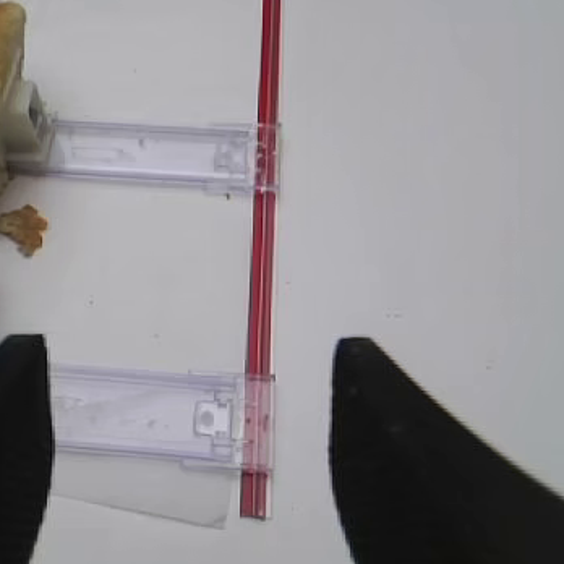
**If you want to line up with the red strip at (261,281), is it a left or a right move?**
right

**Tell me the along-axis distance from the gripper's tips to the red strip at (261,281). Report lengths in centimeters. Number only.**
21.8

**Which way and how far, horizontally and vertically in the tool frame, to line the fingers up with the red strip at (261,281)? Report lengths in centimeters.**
3.3 to the right, 10.1 down

